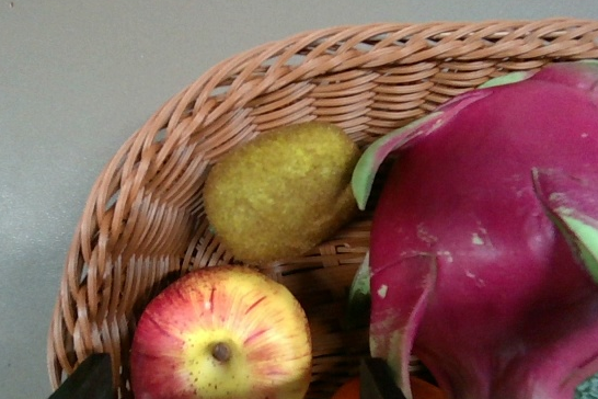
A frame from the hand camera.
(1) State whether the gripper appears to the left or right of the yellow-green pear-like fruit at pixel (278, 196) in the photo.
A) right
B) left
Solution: B) left
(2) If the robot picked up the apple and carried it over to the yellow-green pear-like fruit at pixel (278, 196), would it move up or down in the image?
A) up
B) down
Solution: A) up
